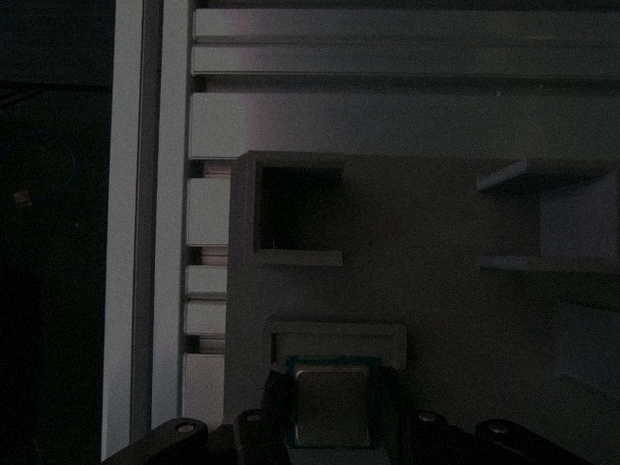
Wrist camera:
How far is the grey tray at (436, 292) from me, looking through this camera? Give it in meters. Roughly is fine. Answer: 0.16
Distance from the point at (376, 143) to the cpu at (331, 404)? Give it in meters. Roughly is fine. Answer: 0.11
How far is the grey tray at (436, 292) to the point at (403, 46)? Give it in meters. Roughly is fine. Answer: 0.11
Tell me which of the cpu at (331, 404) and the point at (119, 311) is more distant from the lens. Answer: point at (119, 311)
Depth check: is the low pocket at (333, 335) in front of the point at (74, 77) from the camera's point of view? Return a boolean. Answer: true
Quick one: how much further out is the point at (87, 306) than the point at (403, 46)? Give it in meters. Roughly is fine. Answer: 0.85
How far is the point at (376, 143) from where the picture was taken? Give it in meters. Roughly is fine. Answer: 0.17
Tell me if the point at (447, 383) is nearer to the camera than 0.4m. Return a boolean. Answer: true
